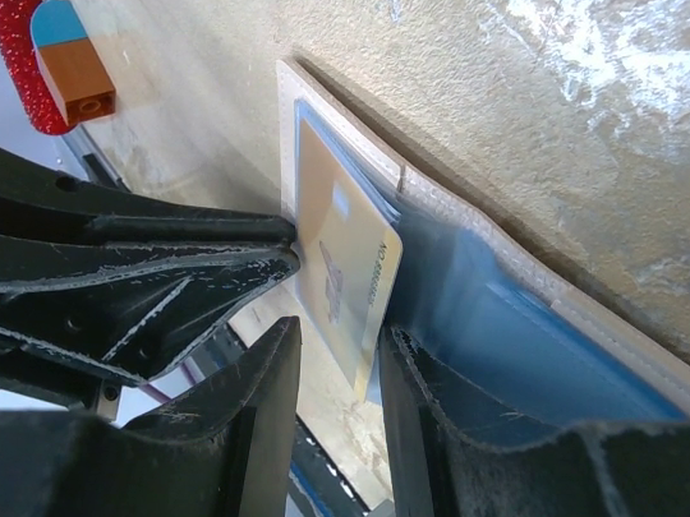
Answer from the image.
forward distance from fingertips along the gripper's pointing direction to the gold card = 1.2 cm.
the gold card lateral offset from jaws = Right: 0.4 cm.
